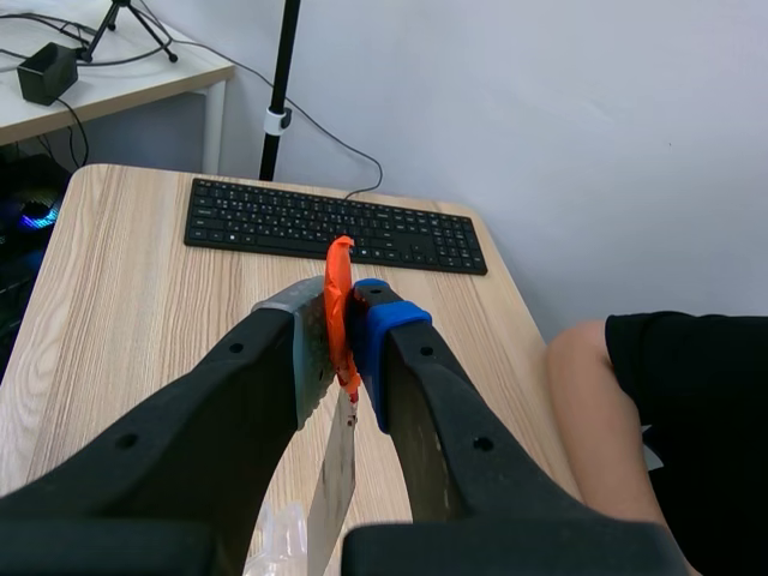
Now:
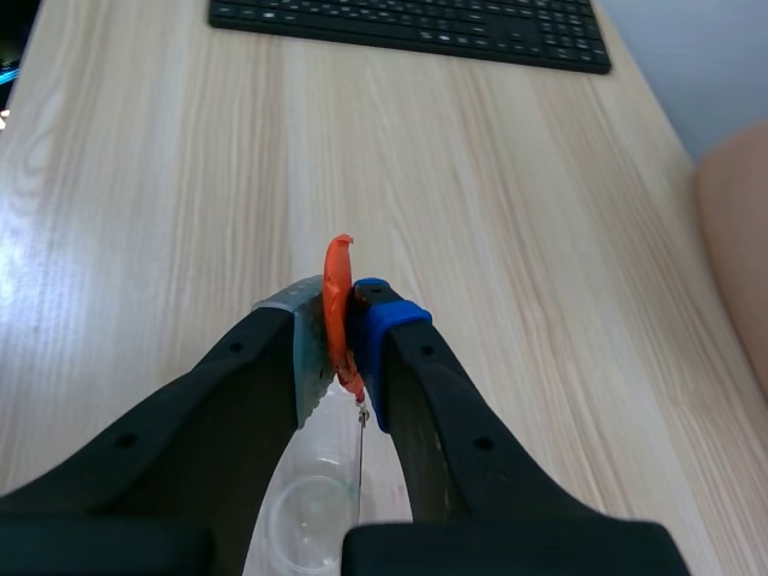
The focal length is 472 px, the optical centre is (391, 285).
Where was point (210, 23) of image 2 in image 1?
[186, 243]
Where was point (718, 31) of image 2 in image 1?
[558, 243]
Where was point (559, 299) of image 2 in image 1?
hidden
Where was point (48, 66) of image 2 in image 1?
[57, 282]
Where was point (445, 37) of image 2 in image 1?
[365, 252]
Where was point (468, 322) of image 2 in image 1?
[381, 485]
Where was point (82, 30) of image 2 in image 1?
[84, 251]
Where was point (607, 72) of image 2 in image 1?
[485, 274]
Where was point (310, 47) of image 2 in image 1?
[262, 260]
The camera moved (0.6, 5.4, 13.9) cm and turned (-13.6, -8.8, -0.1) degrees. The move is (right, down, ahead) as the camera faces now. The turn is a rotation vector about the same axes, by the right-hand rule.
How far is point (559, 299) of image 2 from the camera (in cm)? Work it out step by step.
Same point in image 1: hidden, so can't triangulate
Depth by eye: about 35.3 cm
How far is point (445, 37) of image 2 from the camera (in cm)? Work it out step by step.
Same point in image 1: (365, 252)
Lens distortion: small
Corrected for the turn = (365, 252) rotated by (13.6, 8.8, 0.1) degrees = (439, 135)
Disparity in y = 135 - 37 = 98 px
Pixels from centre = 135 - 285 = -150 px
Depth = (focal length * move down - pixels from centre * move ahead) / disparity = (472 * 5.4 - (-150) * 13.9) / 98 = (2548.8 - (-2085)) / 98 = 4633.8 / 98 = 47.3 cm
